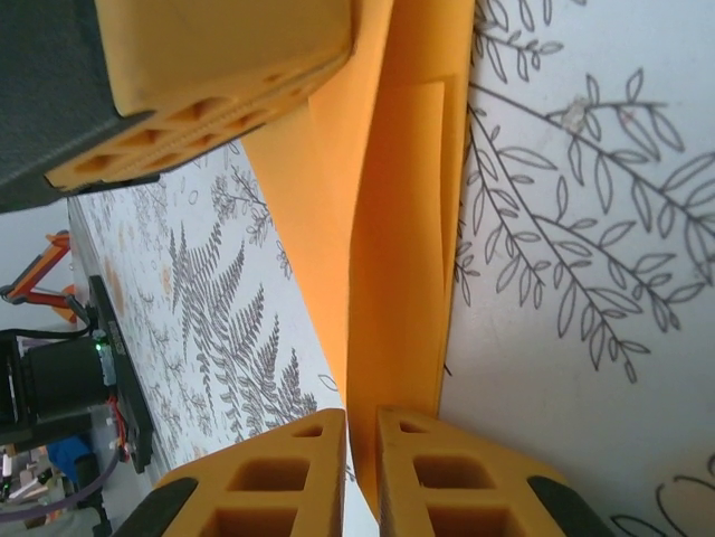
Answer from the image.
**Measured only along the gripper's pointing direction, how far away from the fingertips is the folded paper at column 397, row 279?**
0.01 meters

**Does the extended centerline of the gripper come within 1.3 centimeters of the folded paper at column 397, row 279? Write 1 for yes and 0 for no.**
0

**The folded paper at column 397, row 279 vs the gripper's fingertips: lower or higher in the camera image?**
higher

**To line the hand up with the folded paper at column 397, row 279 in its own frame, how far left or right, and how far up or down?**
right: 0.01 meters and up: 0.03 meters

